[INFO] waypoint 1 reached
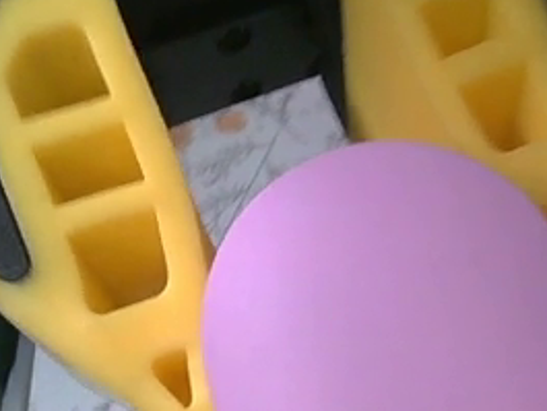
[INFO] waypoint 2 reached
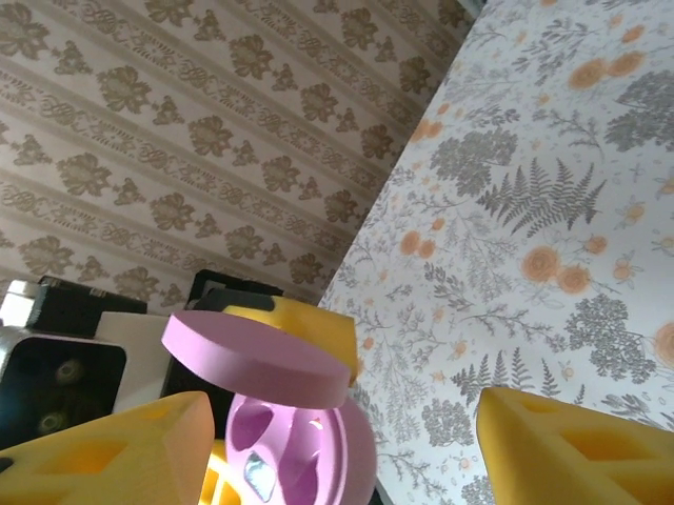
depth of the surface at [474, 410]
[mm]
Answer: 436
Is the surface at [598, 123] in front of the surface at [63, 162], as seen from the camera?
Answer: Yes
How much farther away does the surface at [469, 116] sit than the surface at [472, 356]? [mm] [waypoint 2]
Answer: 161
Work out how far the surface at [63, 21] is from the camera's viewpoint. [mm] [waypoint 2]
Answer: 546
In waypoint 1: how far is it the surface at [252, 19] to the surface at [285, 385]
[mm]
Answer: 85
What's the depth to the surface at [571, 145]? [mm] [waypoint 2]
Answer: 462
